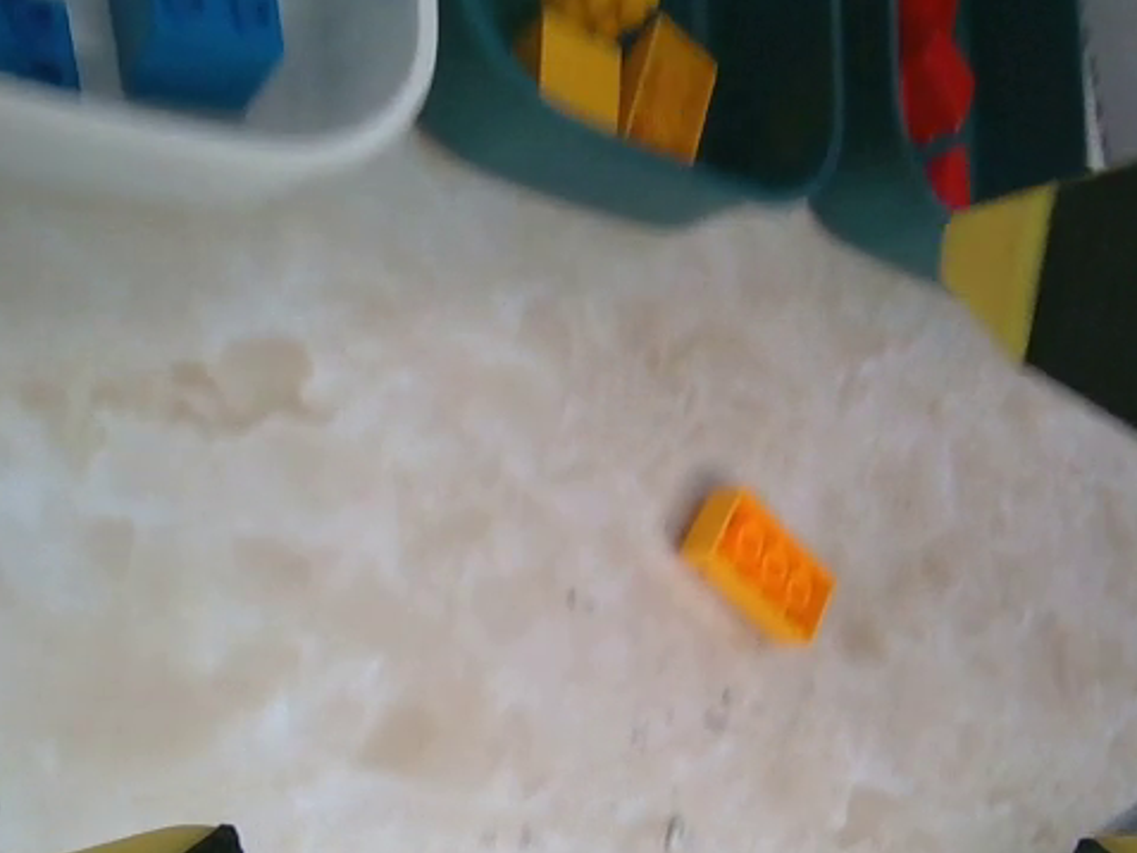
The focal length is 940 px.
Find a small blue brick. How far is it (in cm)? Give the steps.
Position in the image: (196, 17)
Opposite edges: (115, 34), (282, 34)
Size in pixels = 282 - 115 = 167 px
Actual size ≈ 4.4 cm
Distance from the camera = focal length * actual size / size in pixels = 940 * 4.4 / 167 = 24.8 cm
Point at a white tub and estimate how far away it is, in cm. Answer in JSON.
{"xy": [344, 94], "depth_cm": 26.2}
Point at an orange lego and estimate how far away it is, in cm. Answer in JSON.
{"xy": [737, 542], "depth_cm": 35.6}
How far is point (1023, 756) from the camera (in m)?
0.50
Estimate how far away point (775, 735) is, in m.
0.39
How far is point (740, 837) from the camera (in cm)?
37.1
